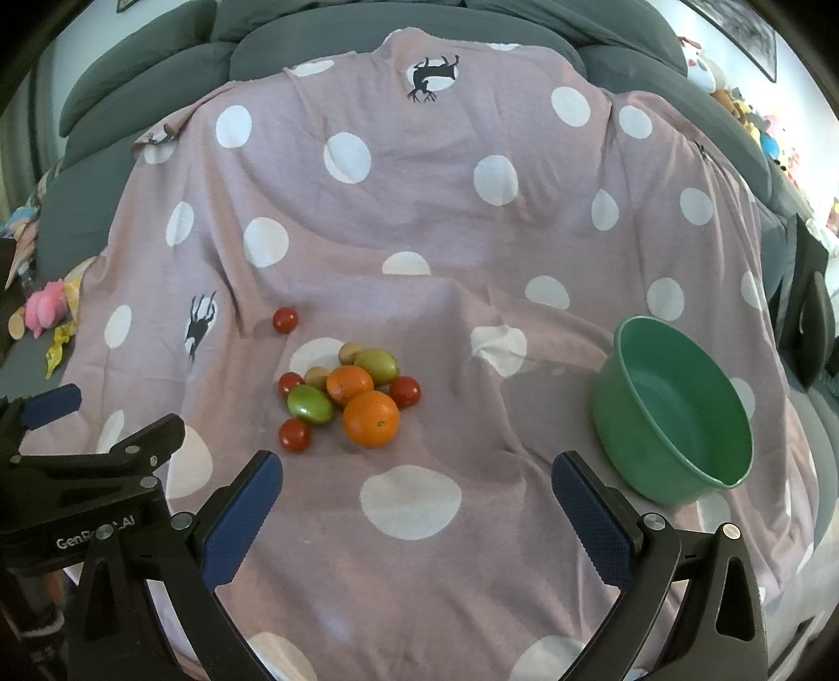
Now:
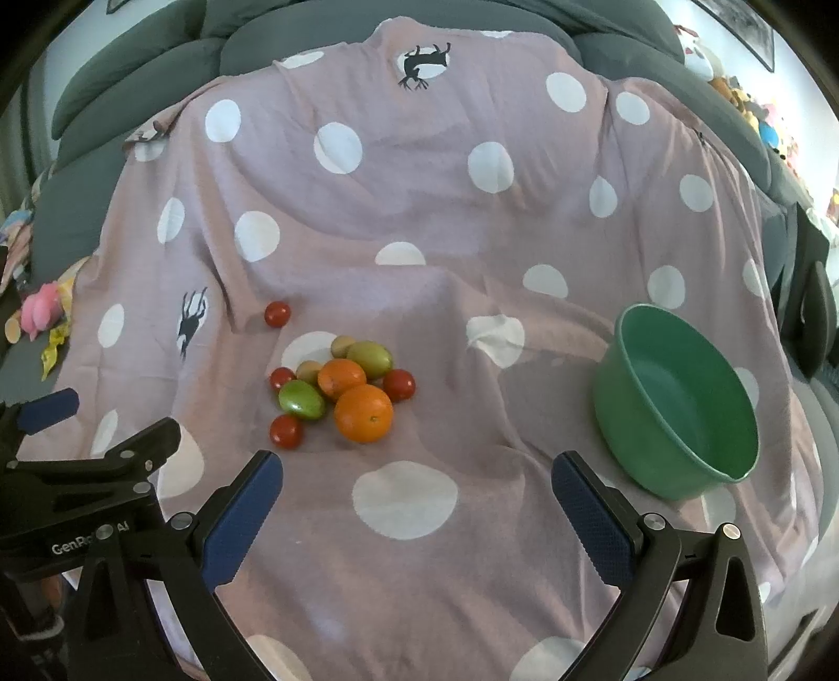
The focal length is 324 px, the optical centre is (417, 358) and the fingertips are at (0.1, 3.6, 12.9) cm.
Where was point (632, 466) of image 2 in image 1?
[629, 472]
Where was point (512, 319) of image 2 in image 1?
[514, 330]
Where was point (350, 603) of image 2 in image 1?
[356, 602]
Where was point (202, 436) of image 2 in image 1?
[210, 438]
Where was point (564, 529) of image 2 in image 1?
[563, 531]
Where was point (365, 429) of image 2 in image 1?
[372, 434]
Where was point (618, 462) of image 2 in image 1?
[616, 468]
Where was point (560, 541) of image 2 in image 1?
[560, 543]
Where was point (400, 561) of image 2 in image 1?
[405, 561]
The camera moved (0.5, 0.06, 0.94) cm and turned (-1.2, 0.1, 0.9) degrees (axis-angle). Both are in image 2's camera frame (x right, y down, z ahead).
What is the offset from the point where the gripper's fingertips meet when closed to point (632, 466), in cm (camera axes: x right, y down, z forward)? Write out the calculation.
In image 1: (629, 472)
Lens distortion: too large to triangulate
Depth by eye ≈ 20.9 cm
Right of the camera ≈ 17.3 cm
Down from the camera ≈ 8.7 cm
Offset = (right, down, depth) − fingertips = (17.3, 8.7, 20.9) − (0.1, 3.6, 12.9) = (17.2, 5.1, 8.0) cm
Between the fingers? no
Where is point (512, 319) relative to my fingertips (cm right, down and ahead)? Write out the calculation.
In image 1: (514, 330)
Lens distortion: small
Without the rotation = (514, 330) rotated by (1.2, -0.1, -0.9) degrees = (513, 322)
Parallax in y = 322 − 319 = 3 px, too small to triangulate
Depth by eye ≈ 31.5 cm
Right of the camera ≈ 9.5 cm
Down from the camera ≈ -3.9 cm
Offset = (right, down, depth) − fingertips = (9.5, -3.9, 31.5) − (0.1, 3.6, 12.9) = (9.4, -7.5, 18.6) cm
Between the fingers? no
